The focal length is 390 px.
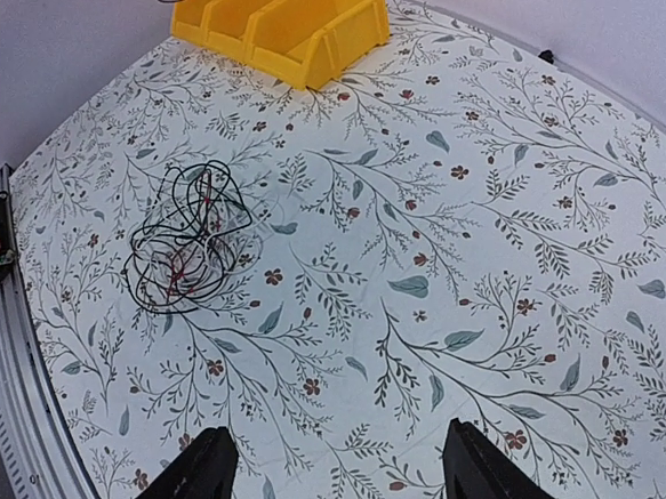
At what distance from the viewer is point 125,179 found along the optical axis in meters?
0.46

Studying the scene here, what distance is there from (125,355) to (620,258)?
47.6 centimetres

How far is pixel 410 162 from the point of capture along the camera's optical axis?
1.223 ft

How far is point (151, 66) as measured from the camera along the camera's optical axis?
587 millimetres

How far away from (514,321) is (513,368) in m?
0.04

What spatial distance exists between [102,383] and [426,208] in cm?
36.1

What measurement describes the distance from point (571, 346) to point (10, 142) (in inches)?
36.87

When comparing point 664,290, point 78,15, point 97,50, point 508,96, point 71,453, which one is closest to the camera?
point 664,290

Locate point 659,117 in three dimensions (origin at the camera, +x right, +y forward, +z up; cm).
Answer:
(40.5, 34.4, 16.3)

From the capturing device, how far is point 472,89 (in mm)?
404

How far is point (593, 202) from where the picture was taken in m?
0.31

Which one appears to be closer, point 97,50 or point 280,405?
point 280,405

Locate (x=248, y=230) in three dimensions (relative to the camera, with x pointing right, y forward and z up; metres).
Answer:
(-0.082, 0.374, 0.019)

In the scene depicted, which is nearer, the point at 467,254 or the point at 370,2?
the point at 467,254

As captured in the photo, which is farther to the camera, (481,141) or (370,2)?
(370,2)

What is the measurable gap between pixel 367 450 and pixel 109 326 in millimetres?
286

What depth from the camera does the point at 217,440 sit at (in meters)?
0.09

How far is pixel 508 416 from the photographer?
25.2cm

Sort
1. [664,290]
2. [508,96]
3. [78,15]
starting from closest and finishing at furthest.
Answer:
1. [664,290]
2. [508,96]
3. [78,15]

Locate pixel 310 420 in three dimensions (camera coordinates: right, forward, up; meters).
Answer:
(-0.018, 0.282, -0.133)

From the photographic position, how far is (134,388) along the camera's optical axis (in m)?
0.32

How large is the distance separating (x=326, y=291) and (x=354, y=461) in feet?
0.47

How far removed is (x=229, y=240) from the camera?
37.4 centimetres
